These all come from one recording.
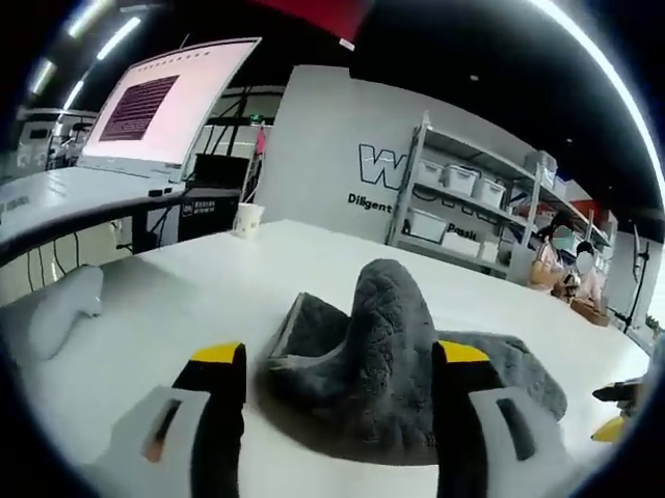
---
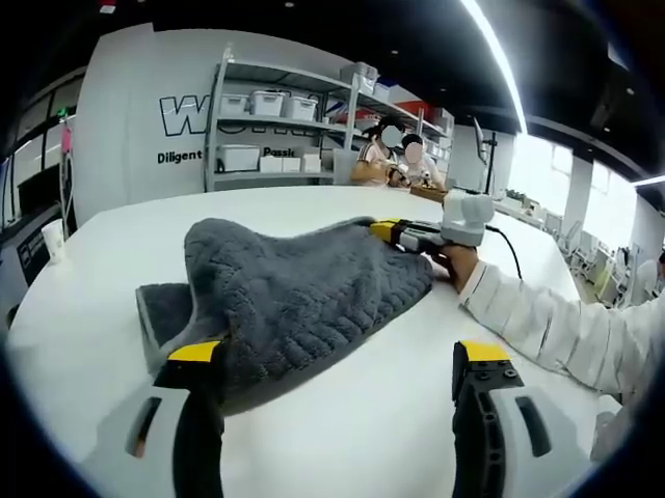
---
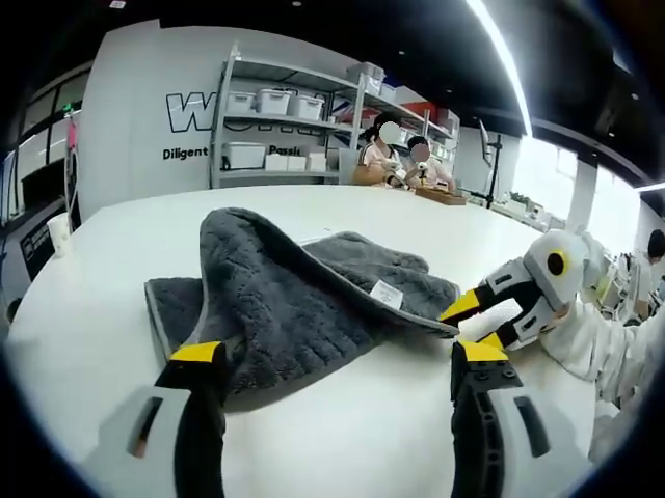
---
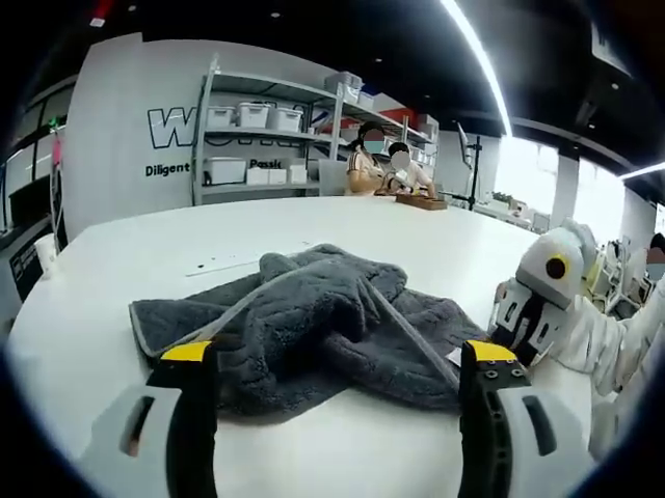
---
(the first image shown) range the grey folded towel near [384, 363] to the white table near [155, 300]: 25.6 cm
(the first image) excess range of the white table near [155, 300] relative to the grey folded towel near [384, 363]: 5.4 cm
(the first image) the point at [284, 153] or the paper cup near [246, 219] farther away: The point at [284, 153]
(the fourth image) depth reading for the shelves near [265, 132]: 181.5 cm
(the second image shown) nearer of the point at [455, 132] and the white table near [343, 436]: The white table near [343, 436]
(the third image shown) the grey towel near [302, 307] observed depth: 18.5 cm
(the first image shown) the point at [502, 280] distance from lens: 85.6 cm
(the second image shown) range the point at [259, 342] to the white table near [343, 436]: 8.9 cm
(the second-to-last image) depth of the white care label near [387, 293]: 20.9 cm
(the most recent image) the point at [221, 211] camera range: 69.8 cm
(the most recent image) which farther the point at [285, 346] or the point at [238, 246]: The point at [238, 246]
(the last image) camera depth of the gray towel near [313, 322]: 16.6 cm
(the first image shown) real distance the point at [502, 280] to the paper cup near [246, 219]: 112.7 cm
